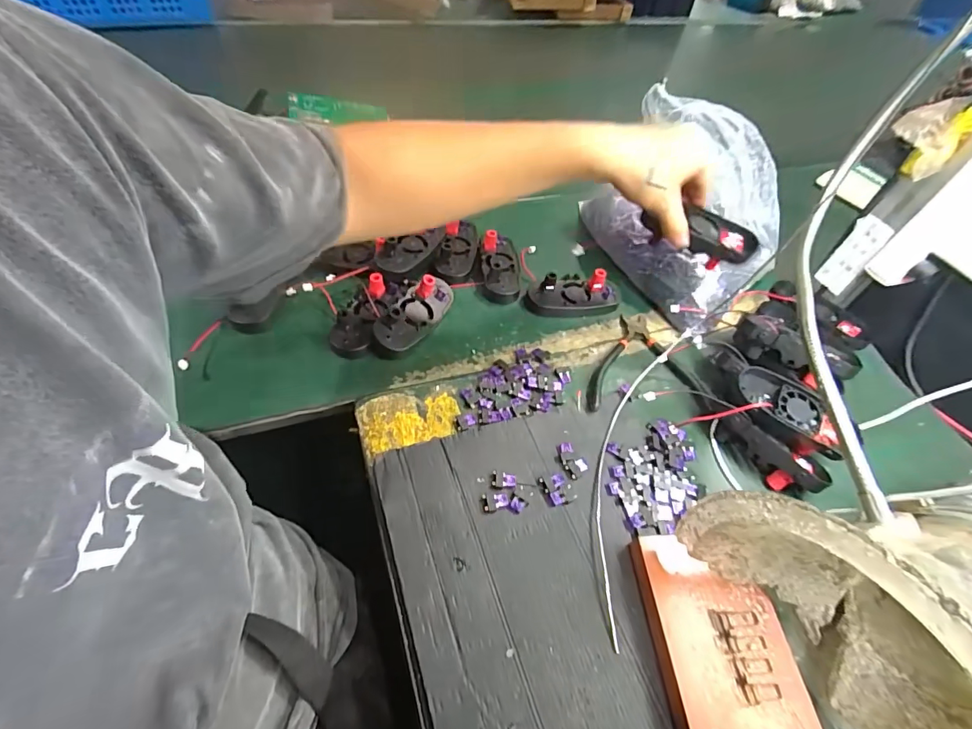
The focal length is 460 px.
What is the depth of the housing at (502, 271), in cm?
56.1
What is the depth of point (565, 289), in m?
0.526
